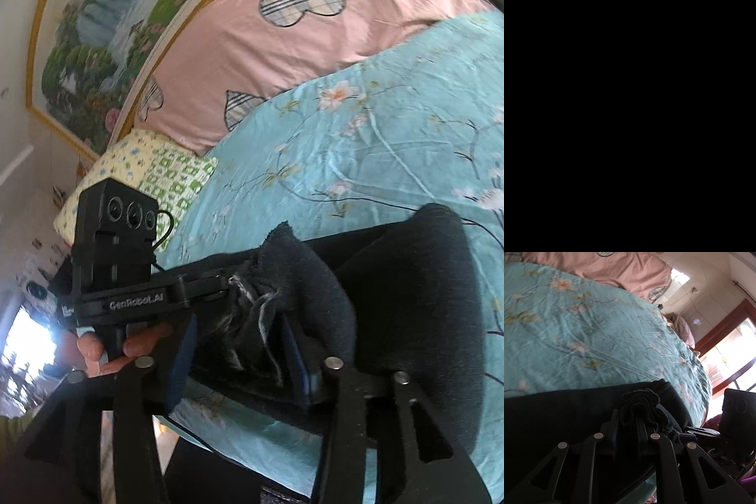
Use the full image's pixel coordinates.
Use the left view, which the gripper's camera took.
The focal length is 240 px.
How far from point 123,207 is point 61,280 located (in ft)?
10.014

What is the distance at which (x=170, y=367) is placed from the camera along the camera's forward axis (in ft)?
0.244

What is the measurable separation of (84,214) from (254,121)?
0.573 metres

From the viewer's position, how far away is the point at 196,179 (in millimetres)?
705

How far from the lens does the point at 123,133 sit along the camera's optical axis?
3.622 ft

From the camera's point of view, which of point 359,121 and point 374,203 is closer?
point 374,203

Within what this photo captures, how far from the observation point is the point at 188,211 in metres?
0.677

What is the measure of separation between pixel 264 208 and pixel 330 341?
278 mm

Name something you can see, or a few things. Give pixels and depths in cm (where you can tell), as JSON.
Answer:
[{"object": "teal bedspread", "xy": [395, 135], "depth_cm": 21.5}, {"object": "black pants", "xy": [415, 294]}]

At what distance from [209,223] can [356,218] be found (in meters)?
0.347

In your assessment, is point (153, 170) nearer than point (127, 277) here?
No

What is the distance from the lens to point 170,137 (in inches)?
30.40

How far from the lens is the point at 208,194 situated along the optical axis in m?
0.616

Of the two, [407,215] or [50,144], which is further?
[50,144]

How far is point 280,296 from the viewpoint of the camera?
0.122 metres

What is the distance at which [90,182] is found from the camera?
70.3 cm

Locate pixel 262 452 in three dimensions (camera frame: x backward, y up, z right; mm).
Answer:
(-119, -134, 9)

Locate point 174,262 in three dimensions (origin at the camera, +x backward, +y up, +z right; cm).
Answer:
(-51.2, -2.3, -17.3)
